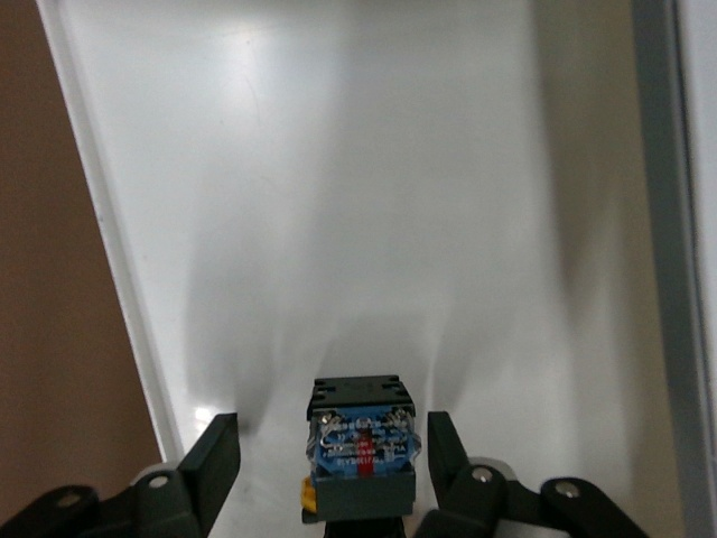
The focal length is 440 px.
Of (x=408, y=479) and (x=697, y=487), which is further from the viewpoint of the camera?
(x=408, y=479)

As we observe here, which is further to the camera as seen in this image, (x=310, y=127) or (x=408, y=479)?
(x=310, y=127)

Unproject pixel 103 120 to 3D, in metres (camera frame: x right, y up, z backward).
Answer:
(-0.089, 0.052, -0.148)

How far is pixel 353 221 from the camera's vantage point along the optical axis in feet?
0.516

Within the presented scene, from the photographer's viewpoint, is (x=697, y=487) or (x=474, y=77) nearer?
(x=697, y=487)

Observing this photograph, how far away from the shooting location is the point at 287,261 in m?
0.158

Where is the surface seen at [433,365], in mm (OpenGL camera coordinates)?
(28, -36, -166)

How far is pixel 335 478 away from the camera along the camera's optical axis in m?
0.131

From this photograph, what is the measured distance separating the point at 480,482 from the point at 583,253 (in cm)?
9.8

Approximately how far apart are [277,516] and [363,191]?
132 mm

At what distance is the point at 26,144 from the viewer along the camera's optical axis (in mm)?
148

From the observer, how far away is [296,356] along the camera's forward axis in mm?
163

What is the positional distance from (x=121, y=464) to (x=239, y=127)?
136 mm

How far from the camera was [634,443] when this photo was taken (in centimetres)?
17.4

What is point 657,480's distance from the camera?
0.177 metres

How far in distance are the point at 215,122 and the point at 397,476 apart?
0.131m

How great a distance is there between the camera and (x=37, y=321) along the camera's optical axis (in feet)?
0.515
